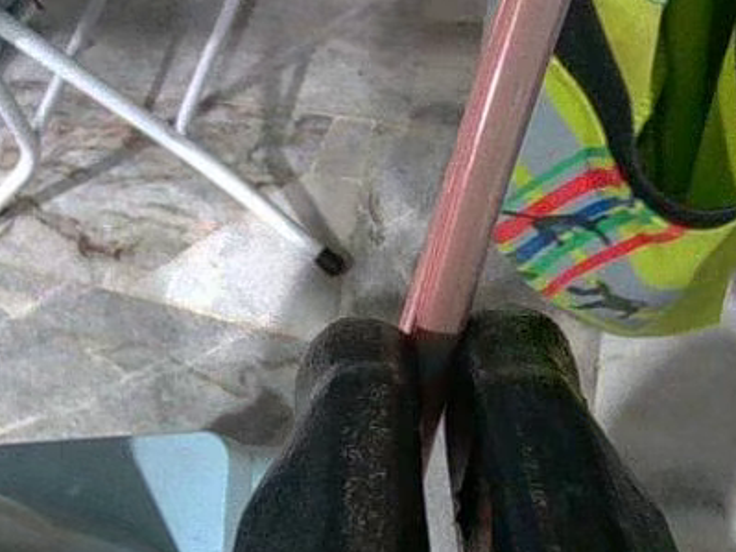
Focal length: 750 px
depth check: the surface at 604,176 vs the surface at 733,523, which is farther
The surface at 733,523.
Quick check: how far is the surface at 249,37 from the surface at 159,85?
15.7 cm.
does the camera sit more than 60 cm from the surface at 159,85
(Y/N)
Y.
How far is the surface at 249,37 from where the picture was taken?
113.2 cm.
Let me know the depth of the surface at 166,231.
103.6 cm.
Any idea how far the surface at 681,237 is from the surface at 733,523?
57.6 cm.
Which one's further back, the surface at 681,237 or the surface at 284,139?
The surface at 284,139.
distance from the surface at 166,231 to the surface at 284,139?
20.8 cm.
